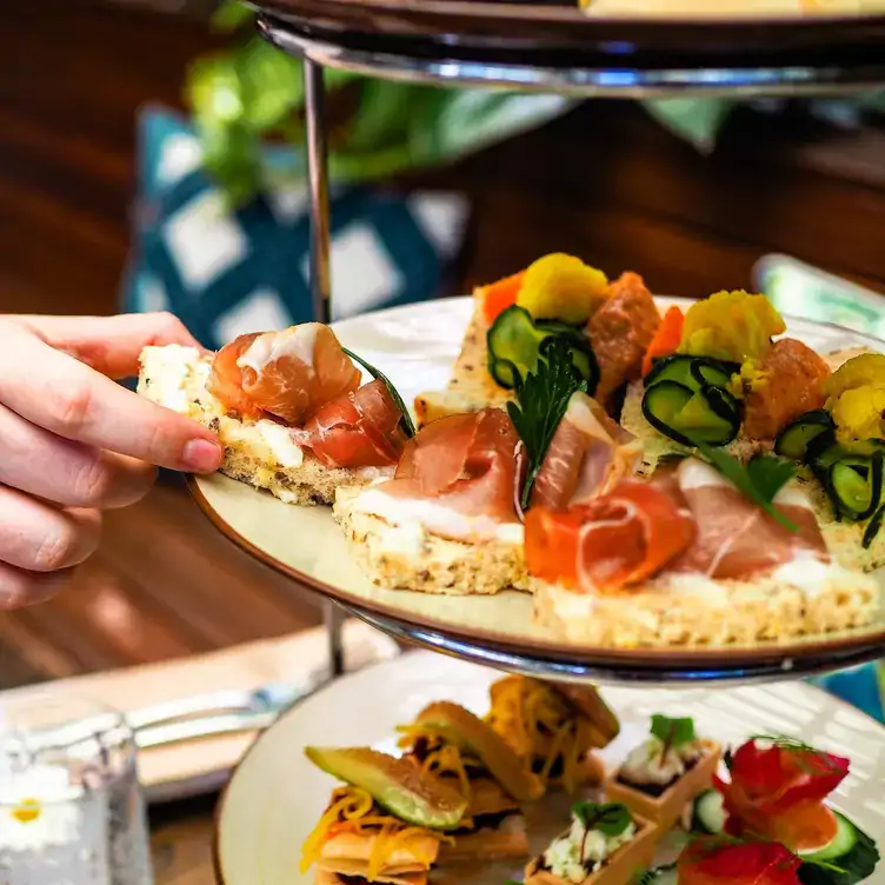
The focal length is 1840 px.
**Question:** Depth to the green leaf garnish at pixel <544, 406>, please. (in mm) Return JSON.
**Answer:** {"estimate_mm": 483}

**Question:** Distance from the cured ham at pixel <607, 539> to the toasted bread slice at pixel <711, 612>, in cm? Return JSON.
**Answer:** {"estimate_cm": 3.2}

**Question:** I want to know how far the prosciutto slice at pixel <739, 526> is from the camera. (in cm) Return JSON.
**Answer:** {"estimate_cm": 46.6}

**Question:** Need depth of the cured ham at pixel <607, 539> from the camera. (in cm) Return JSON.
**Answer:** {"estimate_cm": 45.6}

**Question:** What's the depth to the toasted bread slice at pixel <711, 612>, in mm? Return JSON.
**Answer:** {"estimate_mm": 443}

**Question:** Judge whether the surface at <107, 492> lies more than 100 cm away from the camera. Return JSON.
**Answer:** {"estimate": false}

